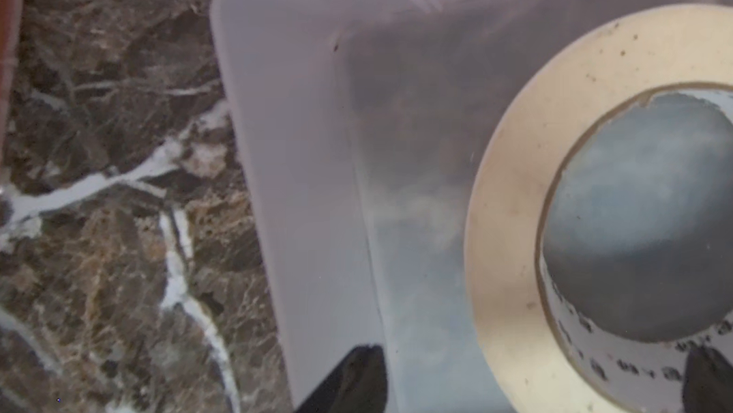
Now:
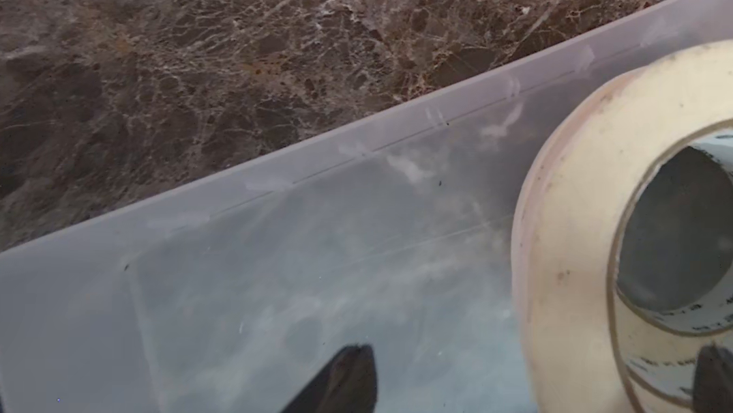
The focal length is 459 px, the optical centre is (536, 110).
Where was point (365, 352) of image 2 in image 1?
on the gripper
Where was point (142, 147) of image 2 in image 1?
out of view
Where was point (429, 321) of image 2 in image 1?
[699, 204]
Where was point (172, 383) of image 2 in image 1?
[381, 201]
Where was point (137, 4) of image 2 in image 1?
out of view
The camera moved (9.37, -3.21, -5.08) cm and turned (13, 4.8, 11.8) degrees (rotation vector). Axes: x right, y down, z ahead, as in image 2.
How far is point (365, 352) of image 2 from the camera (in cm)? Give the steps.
In image 1: it moves with the camera, so can't triangulate
Depth by eye ≈ 9.3 cm
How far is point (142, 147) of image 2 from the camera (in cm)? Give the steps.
In image 1: out of view, so can't triangulate
Depth by eye ≈ 19.9 cm
